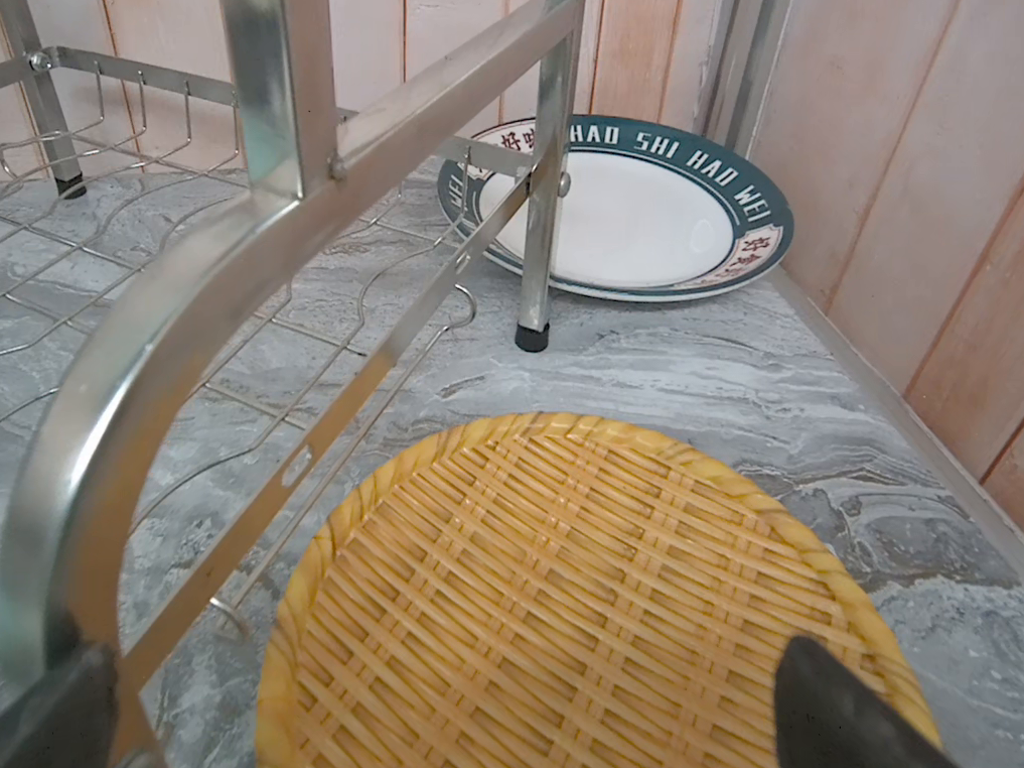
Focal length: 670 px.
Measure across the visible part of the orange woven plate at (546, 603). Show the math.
Real size ≈ 18.4 cm
Edge pixels: (266, 661), (903, 661)
Size in the image = 903 − 266 = 637 px
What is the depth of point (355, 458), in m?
0.28
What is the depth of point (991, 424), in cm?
31.6
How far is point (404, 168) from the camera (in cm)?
14.8
